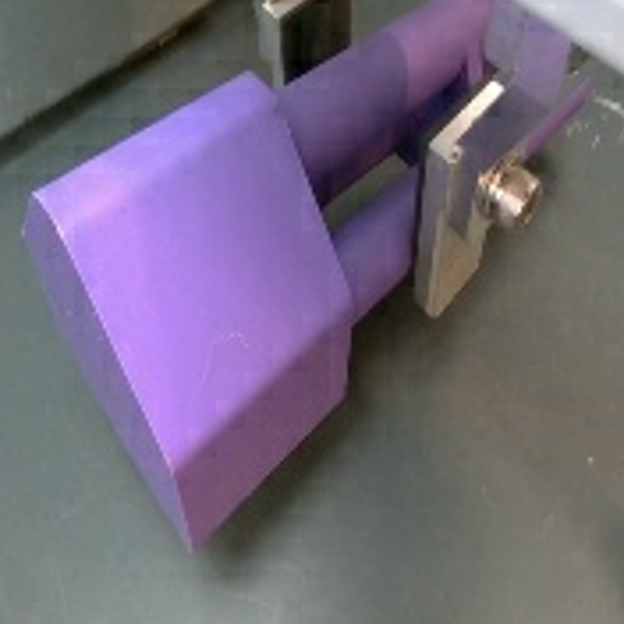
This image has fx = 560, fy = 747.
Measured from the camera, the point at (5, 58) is 18.8 cm away.
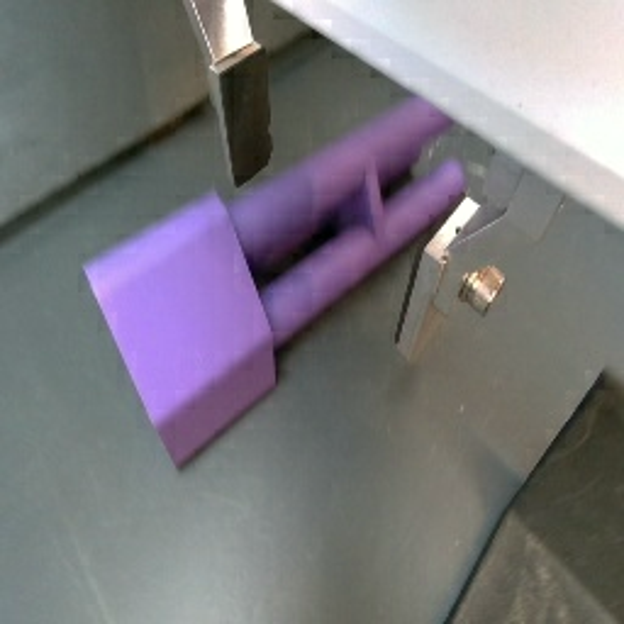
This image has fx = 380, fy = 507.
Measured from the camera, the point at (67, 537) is 11.9 cm away.
